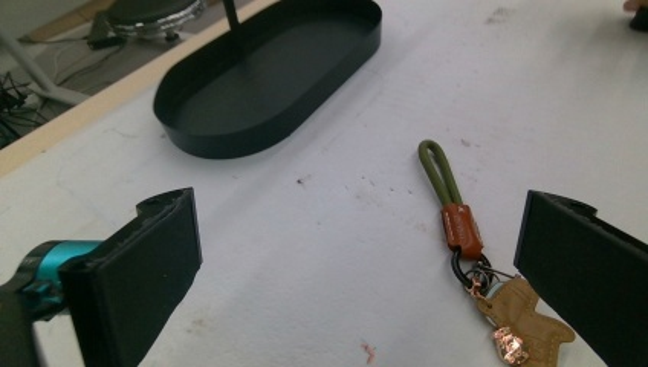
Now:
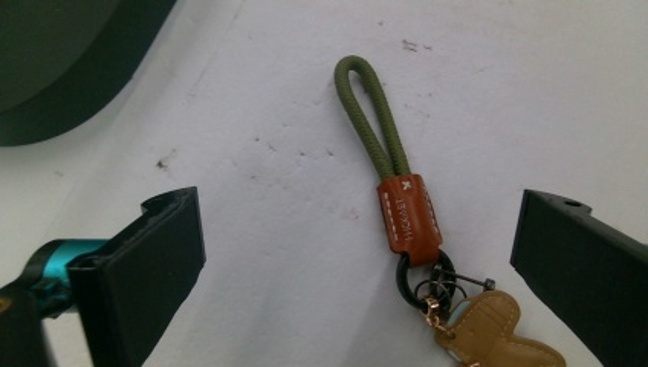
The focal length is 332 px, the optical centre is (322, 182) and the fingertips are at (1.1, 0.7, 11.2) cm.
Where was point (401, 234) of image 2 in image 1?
[456, 235]
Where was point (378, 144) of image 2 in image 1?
[442, 185]
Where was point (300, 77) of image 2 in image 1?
[394, 149]
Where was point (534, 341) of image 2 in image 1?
[550, 318]
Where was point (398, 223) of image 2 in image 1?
[454, 229]
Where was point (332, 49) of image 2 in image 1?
[415, 138]
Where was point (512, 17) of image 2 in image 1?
[533, 137]
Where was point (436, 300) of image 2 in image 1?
[479, 280]
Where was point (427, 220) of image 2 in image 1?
[474, 233]
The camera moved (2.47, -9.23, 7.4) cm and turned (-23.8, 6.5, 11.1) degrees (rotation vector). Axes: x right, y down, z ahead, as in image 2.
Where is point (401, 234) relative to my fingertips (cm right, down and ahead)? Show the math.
Same point in image 1: (456, 235)
Lens distortion: small
With the camera's turn undone = (456, 235) rotated by (23.8, -6.5, -11.1) degrees = (412, 72)
Parallax in y = 72 - 234 = -162 px
Pixels from centre = 72 - 182 = -110 px
Depth = (focal length * move down - pixels from centre * move ahead) / parallax = (332 * (-9.23) - (-110) * 7.4) / (-162) = (-3064.36 - (-814)) / (-162) = -2250.36 / (-162) = 13.9 cm
Right of the camera = (x - centre x) * depth / focal length = (401 - 322) * 13.9 / 332 = 3.3 cm
Down from the camera = (y - centre y) * depth / focal length = (234 - 182) * 13.9 / 332 = 2.2 cm
Offset = (right, down, depth) - fingertips = (3.3, 2.2, 13.9) - (1.1, 0.7, 11.2) = (2.2, 1.5, 2.7) cm
Between the fingers? no
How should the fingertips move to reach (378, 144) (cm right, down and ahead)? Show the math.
Same point in image 1: (442, 185)
Lens distortion: small
With the camera's turn undone = (442, 185) rotated by (23.8, -6.5, -11.1) degrees = (395, 20)
Parallax in y = 20 - 144 = -124 px
Pixels from centre = 20 - 182 = -162 px
Depth = (focal length * move down - pixels from centre * move ahead) / parallax = (332 * (-9.23) - (-162) * 7.4) / (-124) = (-3064.36 - (-1198.8)) / (-124) = -1865.56 / (-124) = 15.0 cm
Right of the camera = (x - centre x) * depth / focal length = (378 - 322) * 15.0 / 332 = 2.5 cm
Down from the camera = (y - centre y) * depth / focal length = (144 - 182) * 15.0 / 332 = -1.7 cm
Offset = (right, down, depth) - fingertips = (2.5, -1.7, 15.0) - (1.1, 0.7, 11.2) = (1.4, -2.4, 3.8) cm
Between the fingers? no
